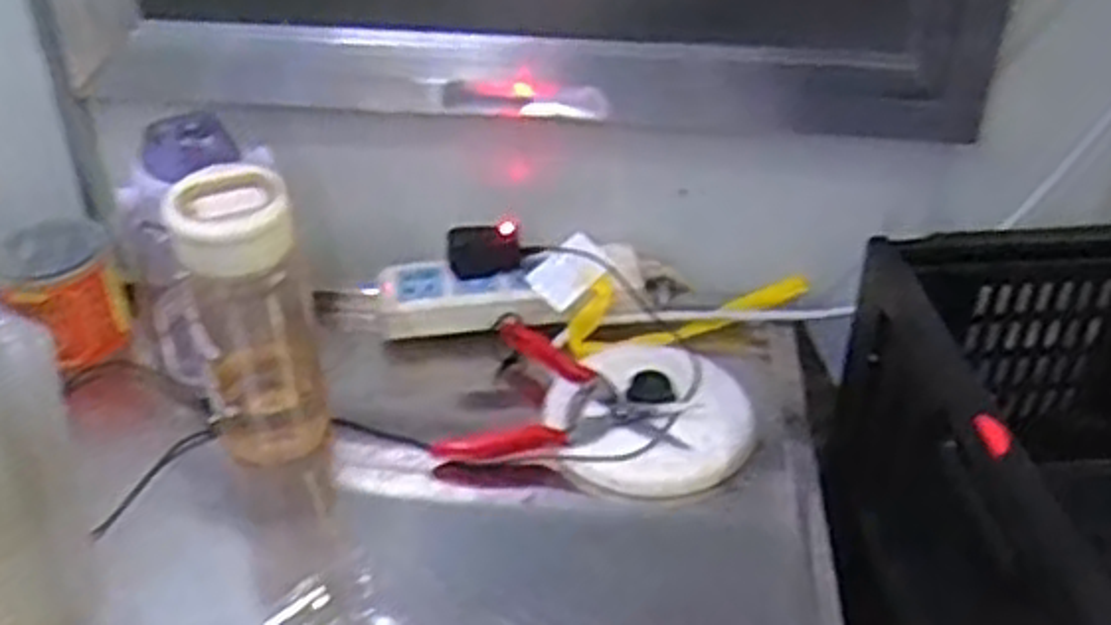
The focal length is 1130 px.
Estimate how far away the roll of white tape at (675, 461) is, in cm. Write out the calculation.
Opposite edges: (542, 421), (756, 421)
Physical span ≈ 15.0 cm
Span in the image = 756 − 542 = 214 px
Distance from the camera = focal length × physical span ÷ span in the image = 1130 × 15.0 ÷ 214 = 79.2 cm
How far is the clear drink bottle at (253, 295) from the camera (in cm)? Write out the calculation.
Opposite edges: (213, 165), (294, 460)
Physical span ≈ 19.6 cm
Span in the image = √((294 − 213)² + (460 − 165)²) = 306 px
Distance from the camera = focal length × physical span ÷ span in the image = 1130 × 19.6 ÷ 306 = 72.4 cm
